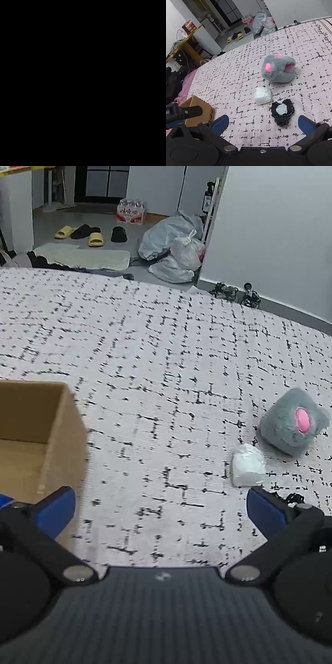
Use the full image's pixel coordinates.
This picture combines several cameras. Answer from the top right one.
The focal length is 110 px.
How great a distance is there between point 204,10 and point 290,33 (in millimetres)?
3236

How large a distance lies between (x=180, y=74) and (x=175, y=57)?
0.774 metres

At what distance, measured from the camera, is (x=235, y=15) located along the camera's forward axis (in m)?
2.836

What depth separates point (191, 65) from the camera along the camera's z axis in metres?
1.449

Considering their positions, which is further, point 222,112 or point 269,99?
point 222,112

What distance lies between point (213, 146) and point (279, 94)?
255mm

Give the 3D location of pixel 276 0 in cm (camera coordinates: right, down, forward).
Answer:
(28.9, -99.7, 105.0)

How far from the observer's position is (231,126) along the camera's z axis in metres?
0.300

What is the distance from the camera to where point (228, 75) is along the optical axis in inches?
19.12

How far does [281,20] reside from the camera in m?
1.255

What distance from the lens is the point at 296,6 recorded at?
105.2cm

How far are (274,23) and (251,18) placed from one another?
1141 millimetres

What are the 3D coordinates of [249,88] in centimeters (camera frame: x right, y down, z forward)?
(0.3, 1.9, 36.3)

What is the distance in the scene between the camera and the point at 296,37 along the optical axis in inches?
15.57

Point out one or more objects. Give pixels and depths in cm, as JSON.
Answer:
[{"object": "yellow table", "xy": [183, 42], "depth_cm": 78.2}, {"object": "open cardboard box", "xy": [205, 113], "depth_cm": 32.5}]

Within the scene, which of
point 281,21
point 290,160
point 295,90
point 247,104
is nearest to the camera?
point 290,160

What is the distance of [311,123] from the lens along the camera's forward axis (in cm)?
8.8

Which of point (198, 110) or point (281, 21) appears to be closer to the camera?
point (198, 110)
